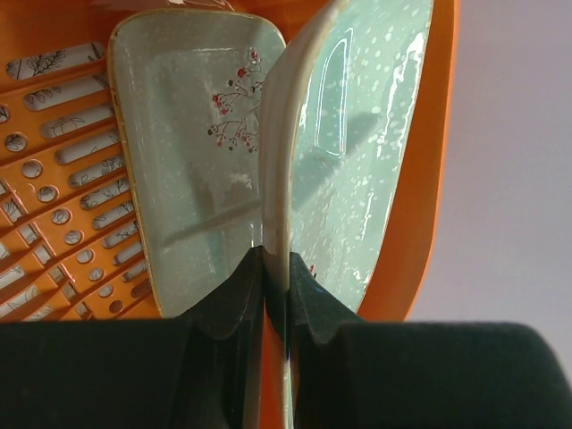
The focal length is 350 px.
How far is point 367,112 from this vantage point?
0.621 ft

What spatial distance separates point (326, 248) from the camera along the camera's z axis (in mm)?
214

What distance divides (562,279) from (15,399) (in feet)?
1.185

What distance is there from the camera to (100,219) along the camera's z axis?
230 mm

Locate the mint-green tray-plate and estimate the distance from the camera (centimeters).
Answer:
(357,134), 19.2 centimeters

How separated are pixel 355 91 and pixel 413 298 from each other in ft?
0.577

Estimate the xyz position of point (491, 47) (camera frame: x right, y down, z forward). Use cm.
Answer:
(14.5, -11.6, 23.7)

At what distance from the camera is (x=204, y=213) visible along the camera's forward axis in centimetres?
26.7

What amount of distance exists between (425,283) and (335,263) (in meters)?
0.203

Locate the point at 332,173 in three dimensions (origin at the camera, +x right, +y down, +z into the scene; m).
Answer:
(0.029, -0.024, 0.190)

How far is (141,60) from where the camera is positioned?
0.637 ft

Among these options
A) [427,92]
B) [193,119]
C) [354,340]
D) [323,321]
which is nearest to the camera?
[354,340]

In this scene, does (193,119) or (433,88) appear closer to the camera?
(433,88)

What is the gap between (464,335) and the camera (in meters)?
0.033

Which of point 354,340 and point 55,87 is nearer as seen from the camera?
point 354,340

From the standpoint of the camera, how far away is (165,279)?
0.805ft

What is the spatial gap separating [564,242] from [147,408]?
0.333 meters

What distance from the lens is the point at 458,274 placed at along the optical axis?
349 mm
